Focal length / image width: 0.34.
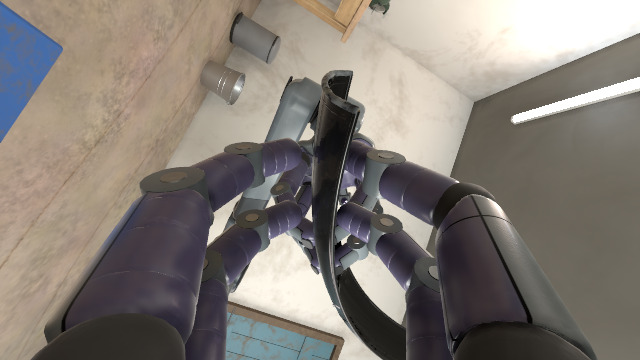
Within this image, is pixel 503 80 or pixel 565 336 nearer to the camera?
pixel 565 336

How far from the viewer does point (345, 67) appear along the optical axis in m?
2.487

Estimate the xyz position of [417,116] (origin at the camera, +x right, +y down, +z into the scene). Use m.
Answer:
(1.131, -0.737, 2.710)

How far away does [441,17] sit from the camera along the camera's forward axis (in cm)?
217.2

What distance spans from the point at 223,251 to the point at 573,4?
281.3 cm

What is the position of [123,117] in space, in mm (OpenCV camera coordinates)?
(-982, -312, 1167)

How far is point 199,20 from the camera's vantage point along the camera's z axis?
1411mm

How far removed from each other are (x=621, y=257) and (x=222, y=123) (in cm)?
285.5

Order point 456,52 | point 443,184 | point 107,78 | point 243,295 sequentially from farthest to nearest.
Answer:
point 456,52 → point 243,295 → point 107,78 → point 443,184

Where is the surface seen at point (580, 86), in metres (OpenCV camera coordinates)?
(2.131, -0.765, 1.911)

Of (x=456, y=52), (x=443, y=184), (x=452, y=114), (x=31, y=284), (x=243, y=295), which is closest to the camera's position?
(x=443, y=184)

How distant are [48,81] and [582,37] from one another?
3288 millimetres

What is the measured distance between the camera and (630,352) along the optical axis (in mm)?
1157

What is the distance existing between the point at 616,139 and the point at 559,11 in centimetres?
104.9

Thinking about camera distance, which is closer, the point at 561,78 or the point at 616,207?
the point at 616,207

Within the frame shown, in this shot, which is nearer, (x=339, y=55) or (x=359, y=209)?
(x=359, y=209)

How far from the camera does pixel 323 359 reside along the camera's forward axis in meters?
2.190

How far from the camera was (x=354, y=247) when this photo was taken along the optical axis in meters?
0.219

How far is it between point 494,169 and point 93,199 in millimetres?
3102

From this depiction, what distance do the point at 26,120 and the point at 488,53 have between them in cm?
321.3

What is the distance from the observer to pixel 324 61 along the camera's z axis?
2.423 m

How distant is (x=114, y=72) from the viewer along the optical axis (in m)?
0.983

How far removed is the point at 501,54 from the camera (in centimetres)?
226.6
